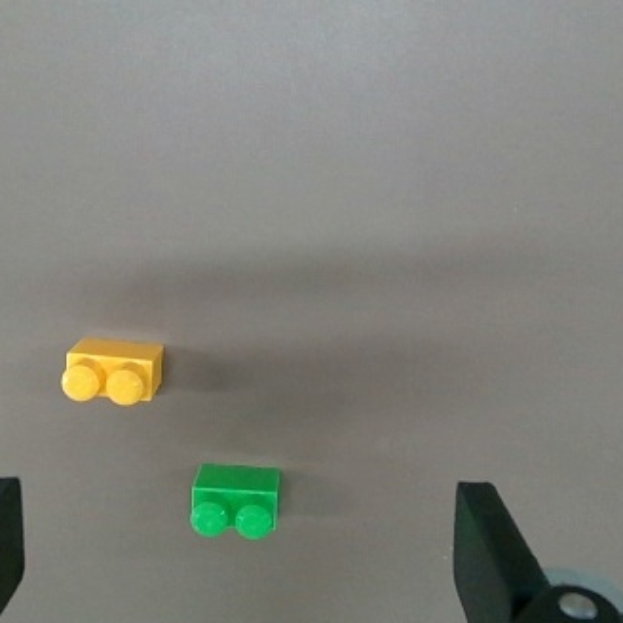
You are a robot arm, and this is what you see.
**Question:** In 'from the camera, the small green brick at pixel 230,496 is on the ___ of the yellow block at pixel 116,369', which option is incorrect, right or left?
**Answer:** Left.

**Question:** Pulling the yellow block at pixel 116,369 to centre it in the picture: is the trailing edge its right or left side?
**Answer:** Left.

**Question:** If you scatter-plot the objects' pixel coordinates on matplotlib's default y-up axes without inverting them, which of the yellow block at pixel 116,369 or the small green brick at pixel 230,496 is plotted higher?
**Answer:** The small green brick.

